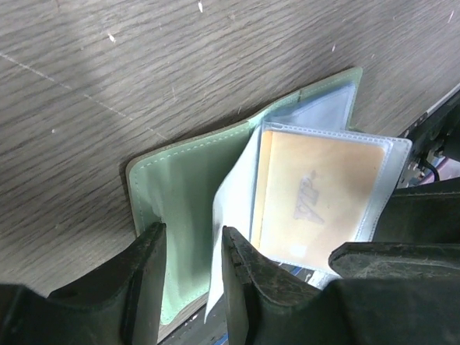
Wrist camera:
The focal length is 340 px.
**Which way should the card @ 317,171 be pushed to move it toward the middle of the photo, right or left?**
left

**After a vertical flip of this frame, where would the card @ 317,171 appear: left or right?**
right

